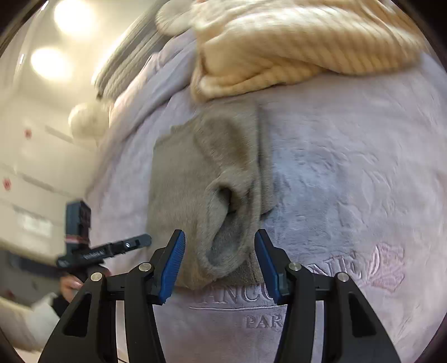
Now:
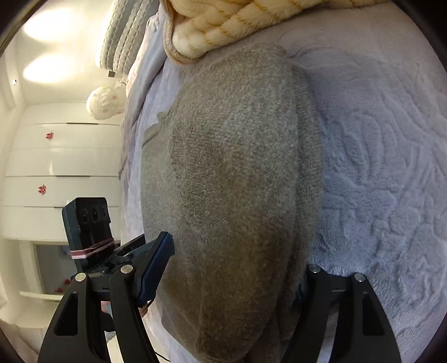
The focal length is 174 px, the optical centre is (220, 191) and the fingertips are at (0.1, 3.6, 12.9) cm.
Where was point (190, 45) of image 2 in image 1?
[212, 91]
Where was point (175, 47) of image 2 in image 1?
[201, 89]
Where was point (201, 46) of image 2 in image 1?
[219, 93]
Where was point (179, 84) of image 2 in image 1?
[190, 112]
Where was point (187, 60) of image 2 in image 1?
[204, 98]
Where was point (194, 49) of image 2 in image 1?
[213, 94]
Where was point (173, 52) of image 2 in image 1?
[197, 91]
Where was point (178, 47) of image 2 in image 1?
[203, 89]
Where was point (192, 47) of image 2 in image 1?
[213, 92]
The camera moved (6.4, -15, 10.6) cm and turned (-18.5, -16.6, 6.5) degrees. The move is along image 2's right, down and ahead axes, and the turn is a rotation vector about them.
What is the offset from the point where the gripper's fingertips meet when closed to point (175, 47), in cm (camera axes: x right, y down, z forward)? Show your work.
Match in image 1: (201, 89)
Lens distortion: too large to triangulate
Depth ≈ 15.7 cm
Right of the camera ≈ -5.7 cm
Down from the camera ≈ -18.1 cm
Offset = (right, down, depth) − fingertips = (-5.7, -18.1, 15.7) − (0.1, 3.6, 12.9) = (-5.8, -21.7, 2.8) cm
If I closed now, would that point be between the fingertips? no
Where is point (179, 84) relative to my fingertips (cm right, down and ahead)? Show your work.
Match in image 1: (190, 112)
Lens distortion: too large to triangulate
Depth ≈ 23.4 cm
Right of the camera ≈ -6.6 cm
Down from the camera ≈ -17.0 cm
Offset = (right, down, depth) − fingertips = (-6.6, -17.0, 23.4) − (0.1, 3.6, 12.9) = (-6.7, -20.6, 10.5) cm
If I closed now, would that point be between the fingertips? no
